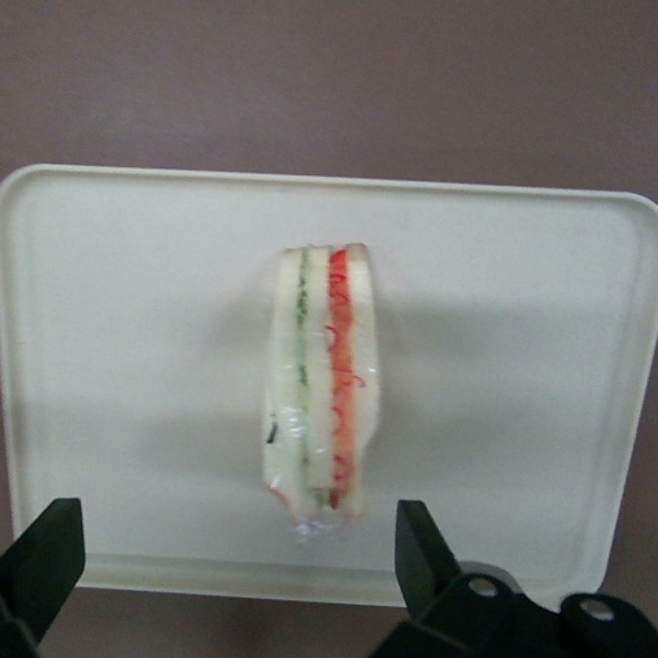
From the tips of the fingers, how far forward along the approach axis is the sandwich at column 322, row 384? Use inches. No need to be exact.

4 in.

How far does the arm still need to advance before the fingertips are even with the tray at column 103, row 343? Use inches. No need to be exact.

Around 6 in forward.

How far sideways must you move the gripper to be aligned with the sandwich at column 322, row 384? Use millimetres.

Roughly 31 mm right for the sandwich at column 322, row 384.

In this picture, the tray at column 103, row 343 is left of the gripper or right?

I'm going with left.

